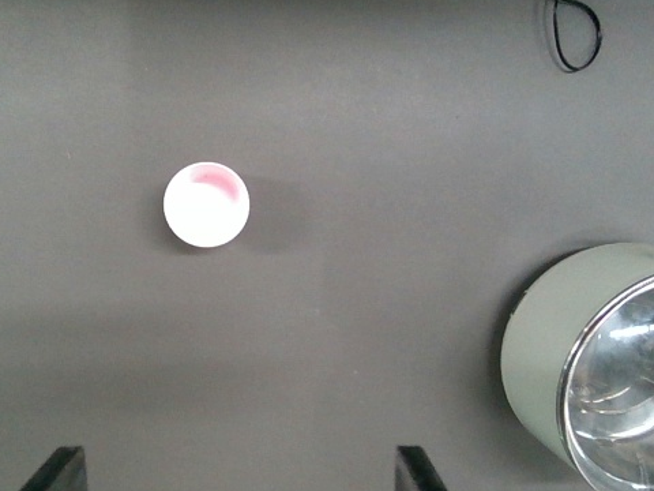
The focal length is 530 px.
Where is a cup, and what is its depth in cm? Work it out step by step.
Location: (206, 206)
Edge pixels: (206, 162), (206, 247)
Size in the image = 247 - 162 = 85 px
Real size ≈ 8.4 cm
Depth = focal length × real size / size in the image = 530 × 8.4 / 85 = 52.4 cm
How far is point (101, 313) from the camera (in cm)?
57.5
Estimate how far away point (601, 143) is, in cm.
56.1
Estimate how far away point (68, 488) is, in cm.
14.1
